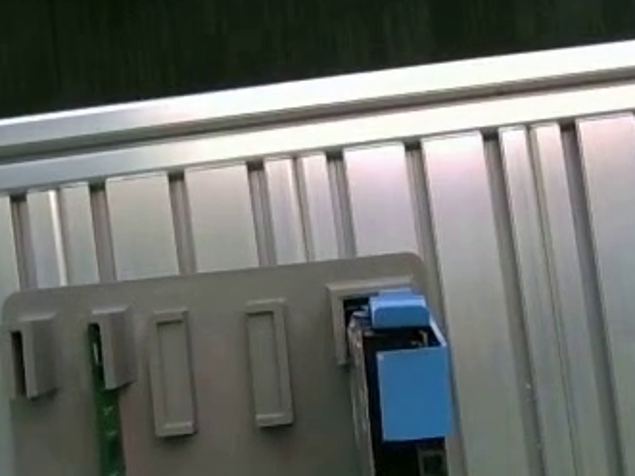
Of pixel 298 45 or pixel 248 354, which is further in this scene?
pixel 298 45

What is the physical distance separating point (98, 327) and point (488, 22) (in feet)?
3.388

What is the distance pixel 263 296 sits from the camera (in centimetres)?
37.1

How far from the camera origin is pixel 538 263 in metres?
0.377

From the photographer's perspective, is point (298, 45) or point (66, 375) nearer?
point (66, 375)

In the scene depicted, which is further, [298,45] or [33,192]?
[298,45]

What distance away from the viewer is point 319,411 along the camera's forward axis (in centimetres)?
36.7

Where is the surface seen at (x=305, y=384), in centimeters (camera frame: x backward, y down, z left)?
(-36.7, 7.1, 0.5)

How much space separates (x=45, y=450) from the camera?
0.371m

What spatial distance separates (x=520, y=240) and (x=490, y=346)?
0.182 ft

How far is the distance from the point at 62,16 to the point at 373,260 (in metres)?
1.048

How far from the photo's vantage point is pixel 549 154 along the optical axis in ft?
1.248

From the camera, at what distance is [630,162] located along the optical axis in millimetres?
378

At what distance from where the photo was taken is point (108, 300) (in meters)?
0.375

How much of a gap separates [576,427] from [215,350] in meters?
0.184

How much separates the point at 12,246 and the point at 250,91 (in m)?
0.141

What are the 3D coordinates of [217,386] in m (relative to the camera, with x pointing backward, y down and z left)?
(-0.369, 0.072, 0.048)

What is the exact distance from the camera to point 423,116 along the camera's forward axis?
0.384 meters

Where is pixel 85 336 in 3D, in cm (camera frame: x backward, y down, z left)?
(-34.9, 4.5, 10.4)

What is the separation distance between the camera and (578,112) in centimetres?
38.0

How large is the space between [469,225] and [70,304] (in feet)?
0.656
